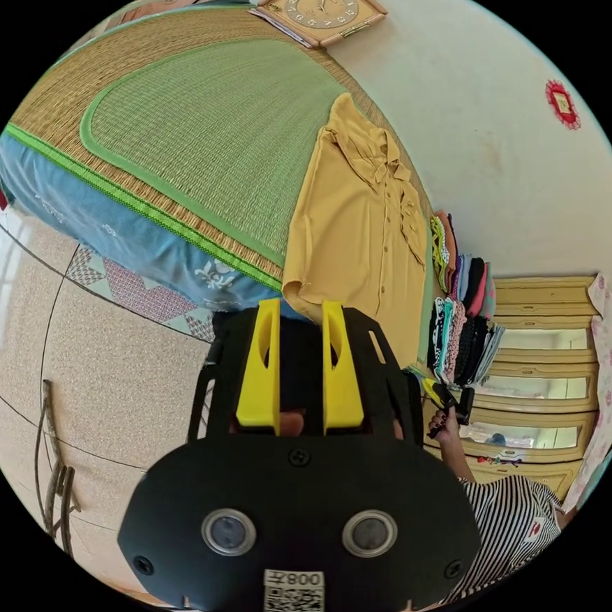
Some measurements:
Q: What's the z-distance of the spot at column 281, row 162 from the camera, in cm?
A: 31.9 cm
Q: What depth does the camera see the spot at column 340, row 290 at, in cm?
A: 41.5 cm
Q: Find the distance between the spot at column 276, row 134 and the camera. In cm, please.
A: 30.9 cm
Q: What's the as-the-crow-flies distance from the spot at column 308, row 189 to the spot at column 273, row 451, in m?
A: 0.414 m
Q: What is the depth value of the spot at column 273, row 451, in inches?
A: 1.9 in
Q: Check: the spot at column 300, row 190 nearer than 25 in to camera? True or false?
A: true
